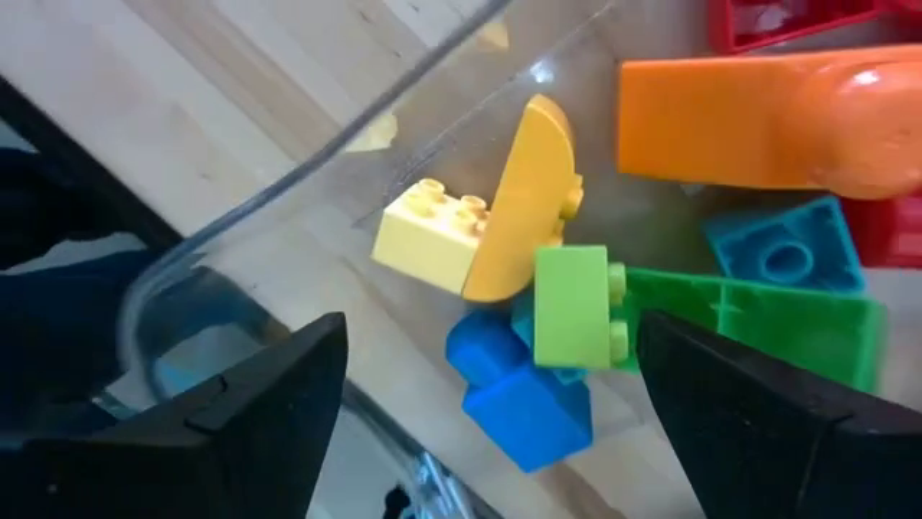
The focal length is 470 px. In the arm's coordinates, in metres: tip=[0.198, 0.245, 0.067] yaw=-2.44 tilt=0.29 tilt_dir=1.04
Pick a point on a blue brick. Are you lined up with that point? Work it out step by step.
Blue brick: pixel (520, 388)
Going straight down, the gripper lands at: (529, 263)
Offset right in the picture ≈ 0.000 m
Offset up in the picture ≈ -0.048 m
Picture right, in the arm's axes = (cos(yaw), sin(yaw)) = (cos(-2.44), sin(-2.44)) = (-0.764, -0.645)
Picture up, in the arm's axes = (-sin(yaw), cos(yaw)) = (0.645, -0.764)
Move = offset right · picture right + offset up · picture up = 0.000 · (-0.764, -0.645) + (-0.048) · (0.645, -0.764) = (-0.031, 0.037) m
Target = tip + move = (0.198, 0.245) + (-0.031, 0.037) = (0.167, 0.282) m
Distance to move = √((-0.031)² + 0.037²) = 0.048 m
Lined up (within 0.02 m)? 0.048 ≥ 0.02, so no
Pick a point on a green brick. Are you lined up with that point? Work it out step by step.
Green brick: pixel (574, 306)
Going straight down, the gripper lands at: (529, 263)
Offset right in the picture ≈ 0.014 m
Offset up in the picture ≈ 0.000 m
Picture right, in the arm's axes = (cos(yaw), sin(yaw)) = (cos(-2.44), sin(-2.44)) = (-0.764, -0.645)
Picture up, in the arm's axes = (-sin(yaw), cos(yaw)) = (0.645, -0.764)
Move = offset right · picture right + offset up · picture up = 0.014 · (-0.764, -0.645) + 0.000 · (0.645, -0.764) = (-0.011, -0.009) m
Target = tip + move = (0.198, 0.245) + (-0.011, -0.009) = (0.187, 0.236) m
Distance to move = √((-0.011)² + (-0.009)²) = 0.014 m
Lined up (within 0.02 m)? 0.014 < 0.02, so yes
